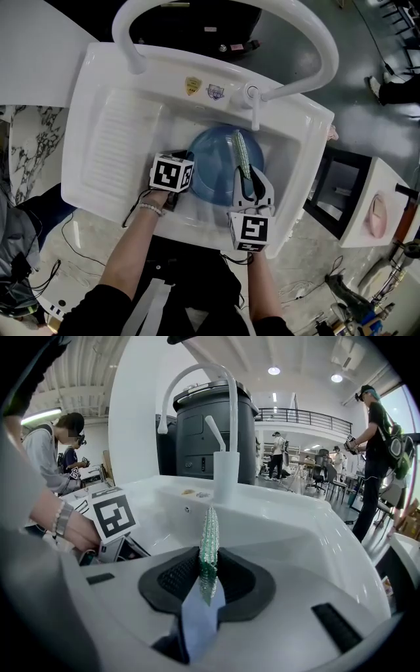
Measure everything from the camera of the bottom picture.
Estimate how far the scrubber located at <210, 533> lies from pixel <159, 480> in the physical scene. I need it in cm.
44.1 cm
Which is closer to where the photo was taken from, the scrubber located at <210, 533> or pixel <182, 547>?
The scrubber located at <210, 533>
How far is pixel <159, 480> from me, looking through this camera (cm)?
44.2 cm
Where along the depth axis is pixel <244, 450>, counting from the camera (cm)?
49.7 cm
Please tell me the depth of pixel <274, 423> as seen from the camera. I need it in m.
3.651 m
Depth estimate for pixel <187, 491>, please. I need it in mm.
307 mm
